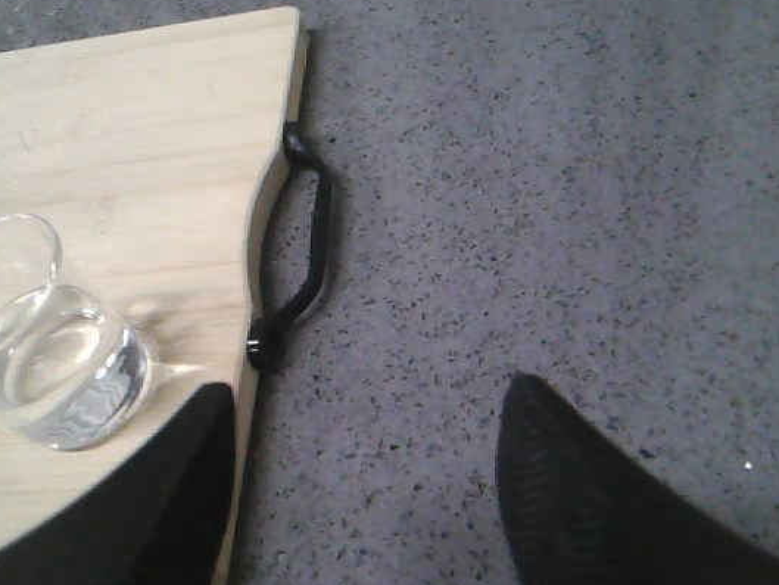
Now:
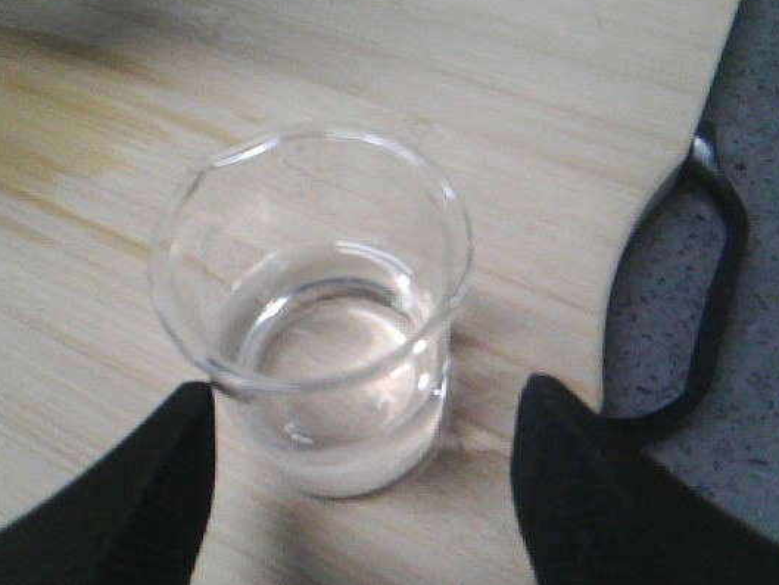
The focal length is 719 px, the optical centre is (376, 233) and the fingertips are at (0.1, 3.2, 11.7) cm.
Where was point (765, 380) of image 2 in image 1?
[366, 256]
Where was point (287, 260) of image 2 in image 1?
out of view
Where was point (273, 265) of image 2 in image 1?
out of view
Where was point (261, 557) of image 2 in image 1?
[50, 489]
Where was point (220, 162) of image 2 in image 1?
out of view
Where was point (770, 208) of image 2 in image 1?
[354, 156]
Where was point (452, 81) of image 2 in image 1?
[123, 166]
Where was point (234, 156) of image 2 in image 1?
out of view
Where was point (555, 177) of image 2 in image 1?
[200, 195]
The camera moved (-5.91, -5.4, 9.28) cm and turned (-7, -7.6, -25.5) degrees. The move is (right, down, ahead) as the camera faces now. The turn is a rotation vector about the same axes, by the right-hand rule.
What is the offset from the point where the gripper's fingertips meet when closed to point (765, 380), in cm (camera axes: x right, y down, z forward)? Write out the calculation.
Same point in image 1: (366, 256)
Lens distortion: small
Corrected for the turn = (366, 256) rotated by (7, 7.6, 25.5) degrees = (469, 185)
Shift in x = 469 - 765 = -296 px
Pixels from centre = 469 - 376 = 93 px
Depth = (focal length · move right - pixels from centre · move ahead) / shift = (719 · (-5.91) - 93 · 9.28) / (-296) = (-4249.29 - 863.04) / (-296) = -5112.33 / (-296) = 17.3 cm
Right of the camera ≈ 9.2 cm
Down from the camera ≈ 3.5 cm
From the fingertips = (right, down, depth) - fingertips = (9.2, 3.5, 17.3) - (0.1, 3.2, 11.7) = (9.1, 0.3, 5.6) cm
Between the fingers? no
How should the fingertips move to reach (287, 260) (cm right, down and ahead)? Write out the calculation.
Same point in image 1: out of view, so can't triangulate
Depth by eye ≈ 16.5 cm
Right of the camera = (x - centre x) · depth / focal length = (287 - 376) · 16.5 / 719 = -2.0 cm
Down from the camera = (y - centre y) · depth / focal length = (260 - 233) · 16.5 / 719 = 0.6 cm
From the fingertips = (right, down, depth) - fingertips = (-2.0, 0.6, 16.5) - (0.1, 3.2, 11.7) = (-2.1, -2.6, 4.8) cm
Between the fingers? no
